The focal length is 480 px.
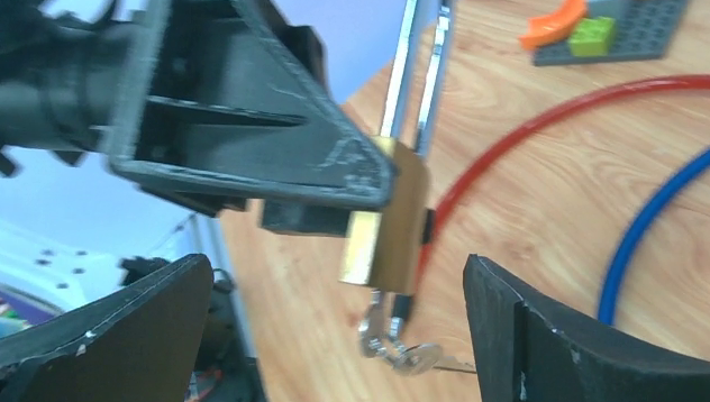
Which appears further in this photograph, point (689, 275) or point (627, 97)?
point (627, 97)

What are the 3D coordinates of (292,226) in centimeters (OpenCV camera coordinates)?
(-2.7, 1.1, 21.1)

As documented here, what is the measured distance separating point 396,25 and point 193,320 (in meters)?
0.70

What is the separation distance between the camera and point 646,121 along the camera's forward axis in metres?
0.41

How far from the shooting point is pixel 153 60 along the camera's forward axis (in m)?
0.15

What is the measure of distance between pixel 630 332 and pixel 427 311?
160 mm

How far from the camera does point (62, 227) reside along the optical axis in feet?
2.38

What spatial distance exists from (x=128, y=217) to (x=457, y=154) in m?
0.53

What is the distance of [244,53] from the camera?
0.16 metres

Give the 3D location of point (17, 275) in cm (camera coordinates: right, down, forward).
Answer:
(-29.7, 6.6, 41.6)

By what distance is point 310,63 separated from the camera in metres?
0.22

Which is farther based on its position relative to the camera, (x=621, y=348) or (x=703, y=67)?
(x=703, y=67)

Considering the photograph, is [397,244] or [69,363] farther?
[397,244]

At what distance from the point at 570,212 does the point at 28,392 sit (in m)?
0.41

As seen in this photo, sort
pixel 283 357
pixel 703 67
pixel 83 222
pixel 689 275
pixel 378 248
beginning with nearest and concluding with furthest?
pixel 378 248 → pixel 689 275 → pixel 703 67 → pixel 283 357 → pixel 83 222

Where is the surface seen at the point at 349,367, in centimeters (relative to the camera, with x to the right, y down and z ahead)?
(-0.5, 15.2, 43.7)

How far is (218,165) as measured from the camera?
5.88 inches

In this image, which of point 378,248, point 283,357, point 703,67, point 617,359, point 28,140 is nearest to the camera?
point 617,359

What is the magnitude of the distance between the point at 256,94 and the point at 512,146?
1.253 ft

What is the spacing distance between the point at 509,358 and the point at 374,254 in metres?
0.05

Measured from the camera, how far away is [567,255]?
38.2 centimetres

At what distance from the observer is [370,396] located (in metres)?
0.41

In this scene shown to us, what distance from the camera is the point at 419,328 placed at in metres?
0.42
